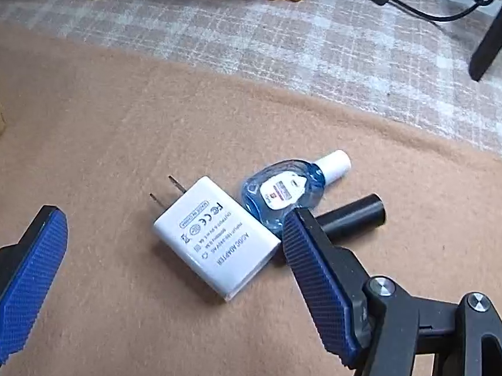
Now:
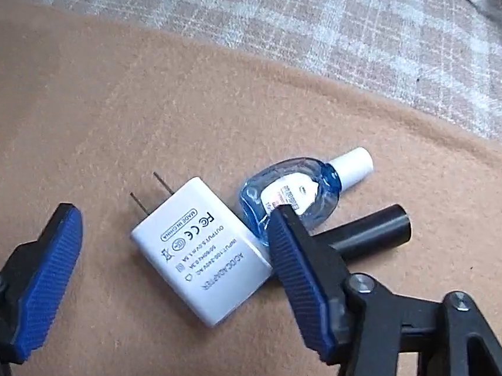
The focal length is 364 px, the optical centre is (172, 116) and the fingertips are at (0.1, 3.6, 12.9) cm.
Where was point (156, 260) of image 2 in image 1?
[176, 244]
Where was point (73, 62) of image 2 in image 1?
[90, 88]
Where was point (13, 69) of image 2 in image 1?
[35, 94]
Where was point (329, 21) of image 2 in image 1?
[311, 50]
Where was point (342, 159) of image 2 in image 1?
[325, 159]
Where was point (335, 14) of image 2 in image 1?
[317, 43]
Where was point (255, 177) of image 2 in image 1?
[253, 177]
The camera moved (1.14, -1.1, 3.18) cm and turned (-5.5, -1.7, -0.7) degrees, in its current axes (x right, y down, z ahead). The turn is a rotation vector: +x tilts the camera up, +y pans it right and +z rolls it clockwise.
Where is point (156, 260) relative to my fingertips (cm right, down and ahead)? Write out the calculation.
Match in image 1: (176, 244)
Lens distortion: small
Without the rotation = (176, 244) rotated by (5.5, 1.7, 0.7) degrees = (185, 206)
Disparity in y = 206 - 260 = -54 px
Pixels from centre = 206 - 116 = 90 px
Depth = (focal length × move down - pixels from centre × move ahead) / disparity = (364 × (-1.1) - 90 × 3.18) / (-54) = (-400.4 - 286.2) / (-54) = -686.6 / (-54) = 12.7 cm
Right of the camera ≈ -0.6 cm
Down from the camera ≈ 5.3 cm
From the fingertips = (right, down, depth) - fingertips = (-0.6, 5.3, 12.7) - (0.1, 3.6, 12.9) = (-0.7, 1.7, -0.2) cm
Between the fingers? maybe
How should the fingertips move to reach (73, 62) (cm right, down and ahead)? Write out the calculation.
Match in image 1: (90, 88)
Lens distortion: too large to triangulate
Depth ≈ 21.0 cm
Right of the camera ≈ -6.0 cm
Down from the camera ≈ -3.2 cm
From the fingertips = (right, down, depth) - fingertips = (-6.0, -3.2, 21.0) - (0.1, 3.6, 12.9) = (-6.1, -6.8, 8.1) cm
Between the fingers? no
